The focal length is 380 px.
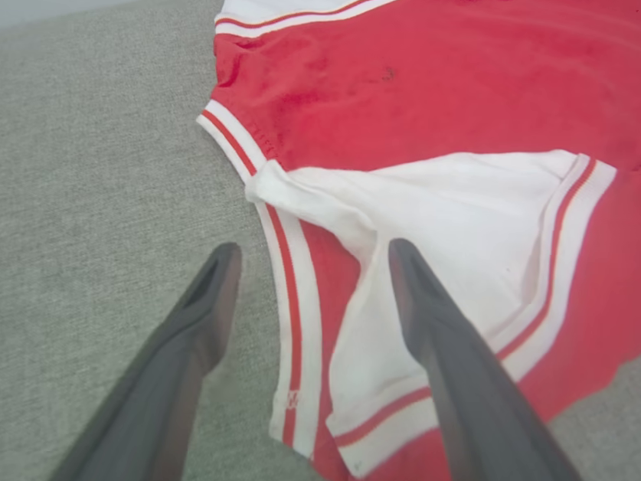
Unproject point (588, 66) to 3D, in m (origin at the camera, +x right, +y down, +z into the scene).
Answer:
(0.167, -0.109, 0.219)

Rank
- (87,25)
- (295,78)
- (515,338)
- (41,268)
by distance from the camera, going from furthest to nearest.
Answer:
(87,25) → (295,78) → (41,268) → (515,338)

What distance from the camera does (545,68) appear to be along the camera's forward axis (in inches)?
8.49

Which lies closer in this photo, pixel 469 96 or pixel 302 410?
pixel 302 410

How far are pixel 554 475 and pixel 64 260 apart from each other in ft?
0.58

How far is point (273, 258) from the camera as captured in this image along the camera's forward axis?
156 mm

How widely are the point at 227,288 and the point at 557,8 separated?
30.5 cm

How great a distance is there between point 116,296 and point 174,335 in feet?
0.29

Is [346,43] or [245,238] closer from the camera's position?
[245,238]

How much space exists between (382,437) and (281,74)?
176 millimetres

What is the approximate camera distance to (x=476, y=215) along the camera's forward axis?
0.15 meters

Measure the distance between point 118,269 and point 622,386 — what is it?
20.2 cm

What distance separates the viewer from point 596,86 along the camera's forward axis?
20.9 centimetres

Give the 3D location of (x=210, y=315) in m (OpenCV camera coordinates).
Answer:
(-0.024, 0.016, 0.083)

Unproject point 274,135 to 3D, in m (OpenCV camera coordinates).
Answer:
(-0.022, -0.050, 0.178)

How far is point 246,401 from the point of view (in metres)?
0.13

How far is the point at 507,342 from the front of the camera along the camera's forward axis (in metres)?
0.13

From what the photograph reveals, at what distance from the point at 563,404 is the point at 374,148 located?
0.425 feet

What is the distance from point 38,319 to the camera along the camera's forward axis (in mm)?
146

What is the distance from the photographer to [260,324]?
0.14 metres

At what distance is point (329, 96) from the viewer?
19.8cm

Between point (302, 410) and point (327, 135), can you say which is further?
point (327, 135)

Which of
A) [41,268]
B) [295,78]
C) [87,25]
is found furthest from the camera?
[87,25]
